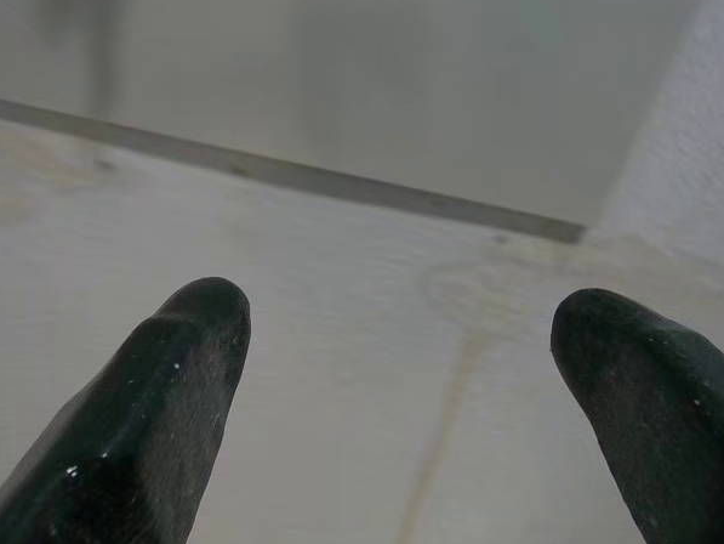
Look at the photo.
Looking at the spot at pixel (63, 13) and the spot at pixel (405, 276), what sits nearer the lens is the spot at pixel (63, 13).
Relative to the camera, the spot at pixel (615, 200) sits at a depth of 20.7 cm.
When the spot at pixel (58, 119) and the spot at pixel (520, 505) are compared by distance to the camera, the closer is the spot at pixel (58, 119).
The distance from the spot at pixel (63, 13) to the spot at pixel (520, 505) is 34.1 cm.
